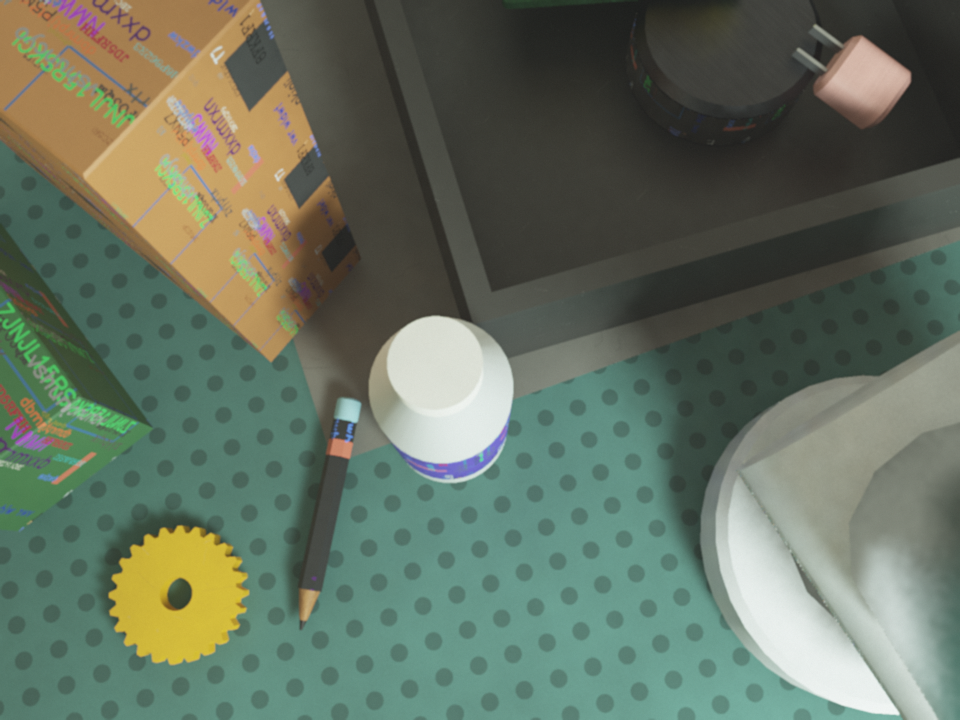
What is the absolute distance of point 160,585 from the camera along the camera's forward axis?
38.7 centimetres

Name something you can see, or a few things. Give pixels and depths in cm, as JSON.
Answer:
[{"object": "pencil", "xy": [327, 505], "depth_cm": 39.2}, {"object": "gear", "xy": [152, 603], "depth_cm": 38.5}]

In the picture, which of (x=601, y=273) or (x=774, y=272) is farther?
(x=774, y=272)

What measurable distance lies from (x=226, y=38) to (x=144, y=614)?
25.3 centimetres

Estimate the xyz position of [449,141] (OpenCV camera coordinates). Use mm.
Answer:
(-15, -104, 438)

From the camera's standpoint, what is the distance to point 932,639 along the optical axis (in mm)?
155

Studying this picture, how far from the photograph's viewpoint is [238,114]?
0.260m

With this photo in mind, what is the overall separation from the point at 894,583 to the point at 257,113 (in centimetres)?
20.8

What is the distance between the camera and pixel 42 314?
0.375 metres

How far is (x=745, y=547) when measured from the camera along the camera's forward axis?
364 millimetres

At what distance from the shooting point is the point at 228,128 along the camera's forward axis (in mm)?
261

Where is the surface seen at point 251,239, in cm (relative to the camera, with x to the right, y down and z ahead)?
(-7.9, -4.2, 31.9)

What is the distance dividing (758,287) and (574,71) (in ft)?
0.448

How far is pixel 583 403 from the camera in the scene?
1.354 ft

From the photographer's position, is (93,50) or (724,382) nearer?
(93,50)

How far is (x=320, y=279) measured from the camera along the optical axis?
40.0 cm

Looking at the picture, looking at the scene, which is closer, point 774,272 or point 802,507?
point 802,507

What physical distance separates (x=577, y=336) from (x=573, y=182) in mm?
75
